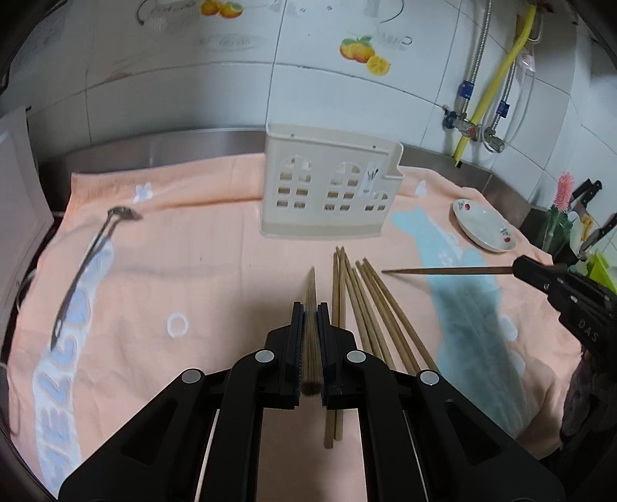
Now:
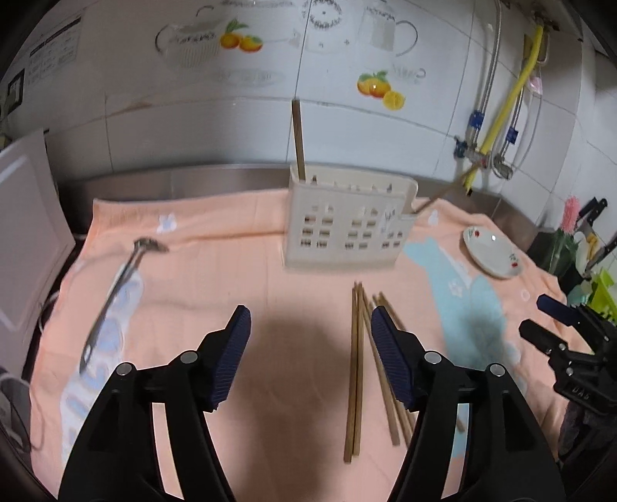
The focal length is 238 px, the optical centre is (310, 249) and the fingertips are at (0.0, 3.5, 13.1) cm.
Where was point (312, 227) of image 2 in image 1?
[288, 186]
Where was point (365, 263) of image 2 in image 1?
[347, 227]
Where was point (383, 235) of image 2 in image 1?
[366, 197]
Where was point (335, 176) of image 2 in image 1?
[314, 133]
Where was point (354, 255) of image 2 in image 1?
[335, 218]
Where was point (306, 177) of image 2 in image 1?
[283, 133]
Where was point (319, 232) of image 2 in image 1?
[296, 191]
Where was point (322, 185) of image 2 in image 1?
[298, 139]
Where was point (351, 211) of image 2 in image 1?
[330, 168]
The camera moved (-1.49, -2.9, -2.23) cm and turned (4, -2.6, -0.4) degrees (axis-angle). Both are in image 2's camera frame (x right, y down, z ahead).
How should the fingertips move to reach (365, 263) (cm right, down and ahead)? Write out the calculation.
Same point in image 1: (347, 227)
Lens distortion: small
Without the rotation = (347, 227) rotated by (-4, 2.6, 0.4) degrees = (358, 244)
Disparity in y = 244 - 263 = -19 px
Pixels from centre = 244 - 249 = -5 px
Depth = (focal length * move down - pixels from centre * move ahead) / disparity = (238 * (-2.9) - (-5) * (-2.23)) / (-19) = (-690.2 - 11.15) / (-19) = -701.35 / (-19) = 36.9 cm
Right of the camera = (x - centre x) * depth / focal length = (365 - 310) * 36.9 / 238 = 8.5 cm
Down from the camera = (y - centre y) * depth / focal length = (263 - 249) * 36.9 / 238 = 2.2 cm
Offset = (right, down, depth) - fingertips = (8.5, 2.2, 36.9) - (0.0, 3.5, 13.1) = (8.5, -1.3, 23.8) cm
Is that point where the fingertips would close? no
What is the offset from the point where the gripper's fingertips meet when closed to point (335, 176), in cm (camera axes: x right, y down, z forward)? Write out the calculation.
Same point in image 1: (314, 133)
Lens distortion: too large to triangulate
Depth by eye ≈ 32.5 cm
Right of the camera ≈ 3.5 cm
Down from the camera ≈ -10.4 cm
Offset = (right, down, depth) - fingertips = (3.5, -10.4, 32.5) - (0.0, 3.5, 13.1) = (3.5, -13.9, 19.4) cm
Is that point where the fingertips would close? no
